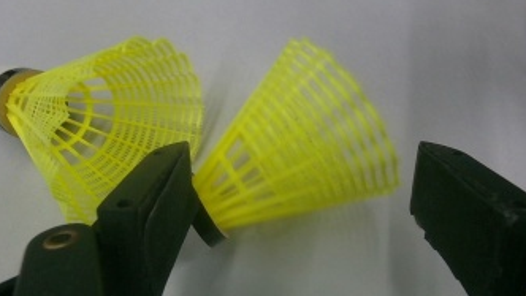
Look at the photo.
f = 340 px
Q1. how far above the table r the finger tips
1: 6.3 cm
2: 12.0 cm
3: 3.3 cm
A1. 3

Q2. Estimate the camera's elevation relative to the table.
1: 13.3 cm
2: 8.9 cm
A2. 1

